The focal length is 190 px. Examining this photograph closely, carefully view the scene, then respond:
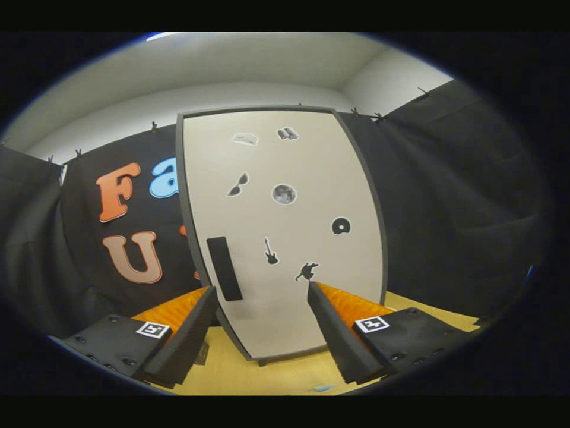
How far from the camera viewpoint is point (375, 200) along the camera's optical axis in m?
0.422

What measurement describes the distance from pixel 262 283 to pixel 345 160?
35.2 centimetres

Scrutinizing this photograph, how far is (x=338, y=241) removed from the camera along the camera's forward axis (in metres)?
0.385

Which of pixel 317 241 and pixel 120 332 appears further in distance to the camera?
pixel 317 241

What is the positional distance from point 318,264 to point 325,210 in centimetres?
12.3

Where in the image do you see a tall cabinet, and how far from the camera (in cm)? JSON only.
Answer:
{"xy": [285, 238], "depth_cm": 35.5}

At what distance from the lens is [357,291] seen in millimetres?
395

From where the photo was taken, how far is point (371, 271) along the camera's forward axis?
40.5 centimetres

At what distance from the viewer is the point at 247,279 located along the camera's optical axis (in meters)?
0.326

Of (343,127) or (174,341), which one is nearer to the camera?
(174,341)

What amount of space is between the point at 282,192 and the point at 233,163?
11.4cm

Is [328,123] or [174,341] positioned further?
[328,123]

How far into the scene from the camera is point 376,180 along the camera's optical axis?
1252mm

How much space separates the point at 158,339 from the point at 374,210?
17.85 inches

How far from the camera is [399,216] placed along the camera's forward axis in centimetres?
110.4

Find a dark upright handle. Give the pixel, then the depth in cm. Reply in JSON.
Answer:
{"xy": [224, 269], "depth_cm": 29.1}

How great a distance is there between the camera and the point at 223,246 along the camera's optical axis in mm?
288

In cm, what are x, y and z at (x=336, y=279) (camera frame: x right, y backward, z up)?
(11.1, -37.8, -15.4)

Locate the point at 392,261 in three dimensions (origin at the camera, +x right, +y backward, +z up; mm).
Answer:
(734, -1137, -353)

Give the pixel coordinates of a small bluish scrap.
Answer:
(325, 387)

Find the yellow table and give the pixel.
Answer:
[285,374]
